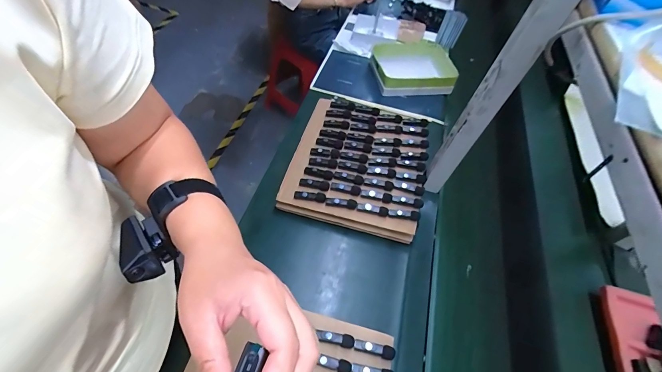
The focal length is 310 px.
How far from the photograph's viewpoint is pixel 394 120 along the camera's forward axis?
2.642 feet

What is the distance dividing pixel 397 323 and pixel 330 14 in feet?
4.43

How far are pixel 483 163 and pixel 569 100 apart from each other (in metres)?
0.56

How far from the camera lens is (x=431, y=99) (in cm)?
97.1

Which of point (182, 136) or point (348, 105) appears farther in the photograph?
point (348, 105)

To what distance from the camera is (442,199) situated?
2.326 feet

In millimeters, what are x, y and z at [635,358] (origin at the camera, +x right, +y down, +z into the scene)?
(538, 304, 553)

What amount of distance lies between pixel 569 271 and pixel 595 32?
65.9cm

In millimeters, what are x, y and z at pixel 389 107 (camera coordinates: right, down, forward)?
(174, -230, 924)

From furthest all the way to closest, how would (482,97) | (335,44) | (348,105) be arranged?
1. (335,44)
2. (348,105)
3. (482,97)

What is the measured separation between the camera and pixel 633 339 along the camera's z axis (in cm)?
57.5

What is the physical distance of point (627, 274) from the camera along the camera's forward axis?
26.86 inches

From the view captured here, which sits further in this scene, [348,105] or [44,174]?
[348,105]

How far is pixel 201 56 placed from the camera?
6.869 feet

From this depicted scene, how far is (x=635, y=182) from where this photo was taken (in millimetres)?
251

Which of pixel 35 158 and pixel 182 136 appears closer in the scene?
pixel 35 158

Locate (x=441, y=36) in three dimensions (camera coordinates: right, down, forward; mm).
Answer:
(393, -534, 1115)

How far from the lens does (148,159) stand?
30.0 centimetres

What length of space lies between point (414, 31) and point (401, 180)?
0.77 meters

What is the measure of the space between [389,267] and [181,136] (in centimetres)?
45.0

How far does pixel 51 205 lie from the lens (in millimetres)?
189

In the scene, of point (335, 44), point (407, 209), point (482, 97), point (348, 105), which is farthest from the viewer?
point (335, 44)

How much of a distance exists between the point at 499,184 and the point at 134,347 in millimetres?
671
